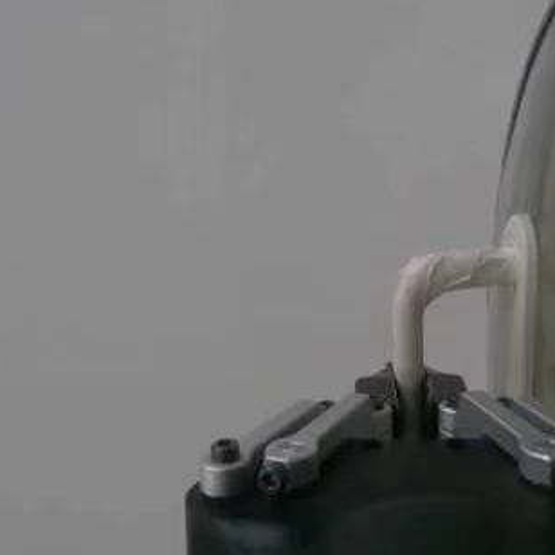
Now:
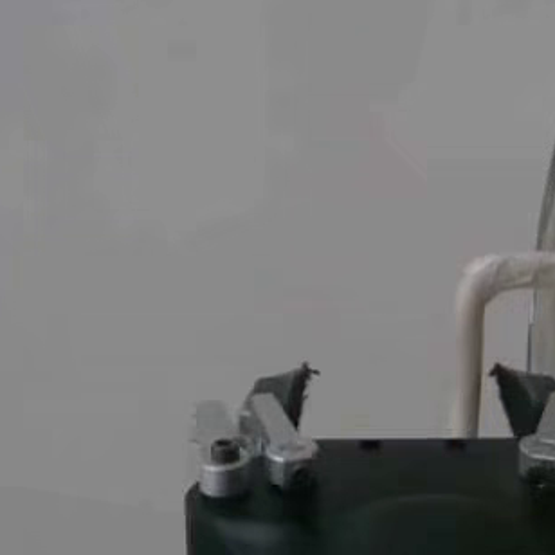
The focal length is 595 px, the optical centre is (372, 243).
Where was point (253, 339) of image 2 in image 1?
[219, 348]
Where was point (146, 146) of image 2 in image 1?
[96, 152]
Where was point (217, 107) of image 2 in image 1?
[168, 107]
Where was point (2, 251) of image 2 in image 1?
out of view
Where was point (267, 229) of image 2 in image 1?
[228, 232]
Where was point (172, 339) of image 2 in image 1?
[134, 353]
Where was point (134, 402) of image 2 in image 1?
[97, 422]
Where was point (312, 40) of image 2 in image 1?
[264, 31]
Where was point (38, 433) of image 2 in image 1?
out of view
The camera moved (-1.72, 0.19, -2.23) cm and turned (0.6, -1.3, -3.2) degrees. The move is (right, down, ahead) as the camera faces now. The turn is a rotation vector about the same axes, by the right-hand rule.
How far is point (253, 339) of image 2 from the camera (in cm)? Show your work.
Match in image 1: (219, 348)
Lens distortion: small
Corrected for the turn = (219, 348) rotated by (-0.6, 1.3, 3.2) degrees = (227, 346)
Parallax in x = 227 - 253 = -26 px
Pixels from centre = 227 - 372 = -145 px
Depth = (focal length · move right - pixels from centre · move ahead) / parallax = (595 · (-1.72) - (-145) · (-2.23)) / (-26) = (-1023.4 - 323.35) / (-26) = -1346.75 / (-26) = 51.8 cm
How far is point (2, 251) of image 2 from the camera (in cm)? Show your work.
Match in image 1: out of view, so can't triangulate
Depth by eye ≈ 51.9 cm
